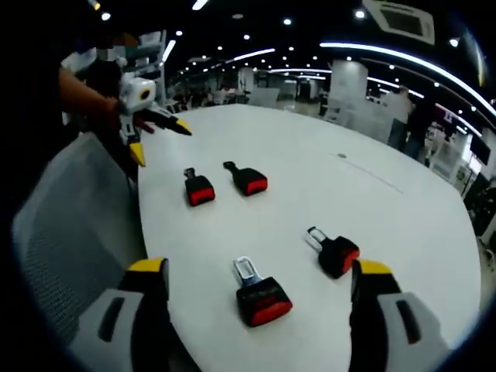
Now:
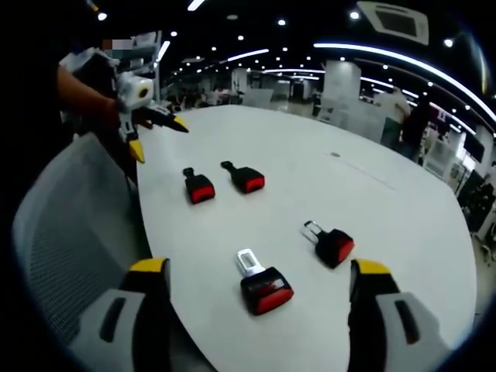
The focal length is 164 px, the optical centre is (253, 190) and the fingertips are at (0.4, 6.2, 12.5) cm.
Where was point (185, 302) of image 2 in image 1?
[183, 308]
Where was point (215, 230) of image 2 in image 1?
[214, 234]
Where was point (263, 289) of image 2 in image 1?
[259, 301]
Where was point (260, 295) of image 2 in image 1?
[256, 307]
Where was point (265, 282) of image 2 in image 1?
[262, 293]
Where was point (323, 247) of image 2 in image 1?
[327, 256]
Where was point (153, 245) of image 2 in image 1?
[150, 249]
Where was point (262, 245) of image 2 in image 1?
[262, 250]
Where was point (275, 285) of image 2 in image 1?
[273, 297]
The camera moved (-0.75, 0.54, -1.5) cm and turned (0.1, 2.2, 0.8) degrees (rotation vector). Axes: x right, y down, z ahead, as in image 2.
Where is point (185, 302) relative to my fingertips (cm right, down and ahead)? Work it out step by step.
Match in image 1: (183, 308)
Lens distortion: too large to triangulate
Estimated depth ≈ 14.8 cm
Right of the camera ≈ -8.0 cm
Down from the camera ≈ 13.3 cm
From the fingertips = (right, down, depth) − fingertips = (-8.0, 13.3, 14.8) − (0.4, 6.2, 12.5) = (-8.4, 7.1, 2.3) cm
Between the fingers? no
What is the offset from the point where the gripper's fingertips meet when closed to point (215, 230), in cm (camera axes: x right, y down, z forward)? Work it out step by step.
Match in image 1: (214, 234)
Lens distortion: small
With the camera's turn undone = (214, 234) rotated by (-0.1, -2.2, -0.8) degrees = (208, 235)
Parallax in x = 208 − 215 = -7 px, too small to triangulate
Estimated depth ≈ 24.7 cm
Right of the camera ≈ -5.9 cm
Down from the camera ≈ 6.3 cm
From the fingertips = (right, down, depth) − fingertips = (-5.9, 6.3, 24.7) − (0.4, 6.2, 12.5) = (-6.3, 0.1, 12.2) cm
Between the fingers? no
